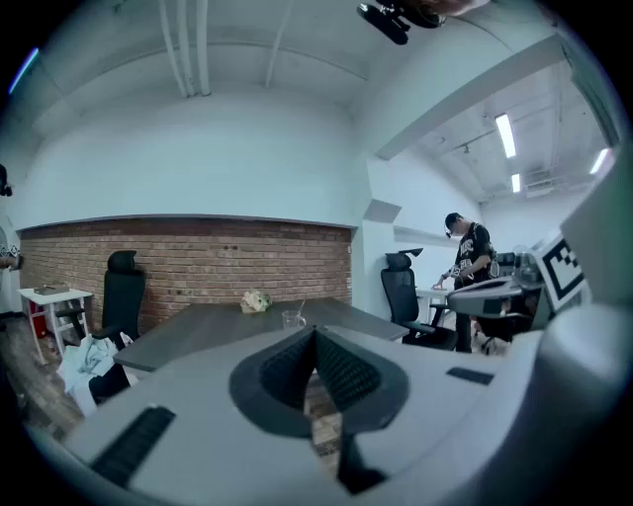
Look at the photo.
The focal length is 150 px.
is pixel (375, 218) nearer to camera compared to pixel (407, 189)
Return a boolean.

True

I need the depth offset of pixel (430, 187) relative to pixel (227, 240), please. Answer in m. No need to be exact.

About 1.0 m

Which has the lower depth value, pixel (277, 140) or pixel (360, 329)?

Pixel (360, 329)

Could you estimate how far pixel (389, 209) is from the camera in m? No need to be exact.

About 1.3 m

